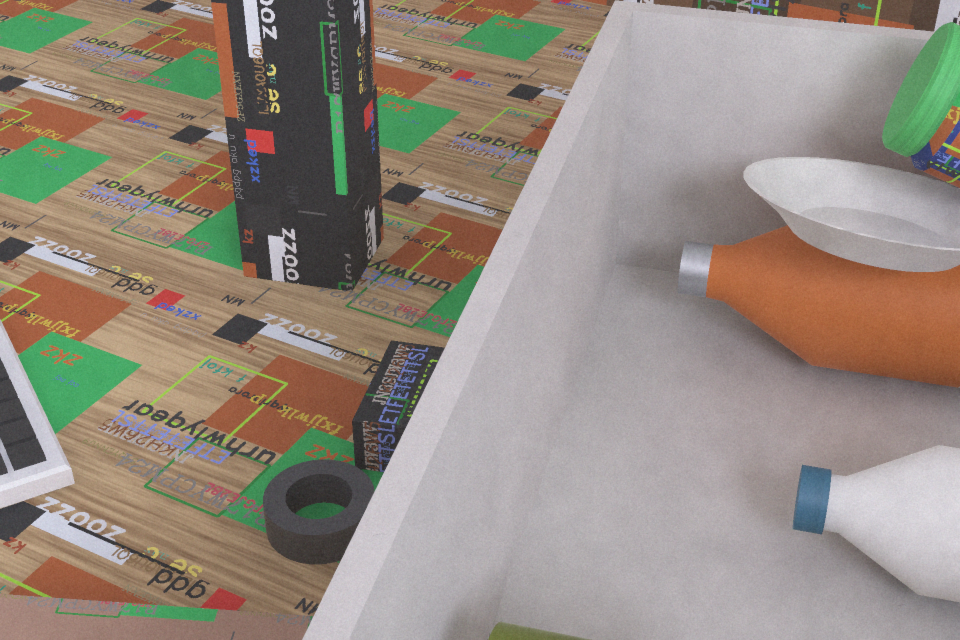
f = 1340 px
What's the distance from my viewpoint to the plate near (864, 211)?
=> 711 mm
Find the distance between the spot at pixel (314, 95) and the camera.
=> 751 mm
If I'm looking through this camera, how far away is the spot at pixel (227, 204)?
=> 911 mm
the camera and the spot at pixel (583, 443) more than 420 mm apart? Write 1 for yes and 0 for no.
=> 1
